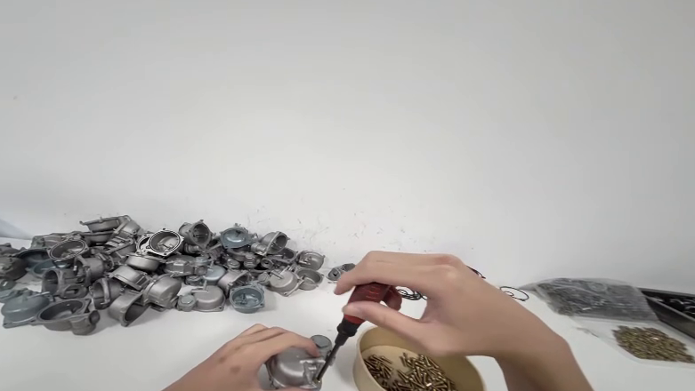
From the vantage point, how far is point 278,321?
39.9 centimetres

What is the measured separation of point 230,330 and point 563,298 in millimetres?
704

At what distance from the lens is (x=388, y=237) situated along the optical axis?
0.61m

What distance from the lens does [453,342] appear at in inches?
6.72

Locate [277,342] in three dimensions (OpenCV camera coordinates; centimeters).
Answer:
(-6.6, 19.2, 23.8)

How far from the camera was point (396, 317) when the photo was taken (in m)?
0.19

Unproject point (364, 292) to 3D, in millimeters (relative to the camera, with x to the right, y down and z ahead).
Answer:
(13, 98, 204)

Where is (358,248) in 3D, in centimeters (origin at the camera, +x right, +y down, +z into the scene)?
(2.1, 15.6, 60.8)

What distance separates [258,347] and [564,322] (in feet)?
2.15

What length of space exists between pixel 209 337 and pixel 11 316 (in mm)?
273

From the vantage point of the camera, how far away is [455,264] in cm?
19.9

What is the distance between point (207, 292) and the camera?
1.233 ft

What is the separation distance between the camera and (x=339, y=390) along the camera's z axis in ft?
0.99

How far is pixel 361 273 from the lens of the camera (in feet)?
0.64

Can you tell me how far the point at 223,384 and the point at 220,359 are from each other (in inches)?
1.12

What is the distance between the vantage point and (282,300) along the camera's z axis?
0.45 metres
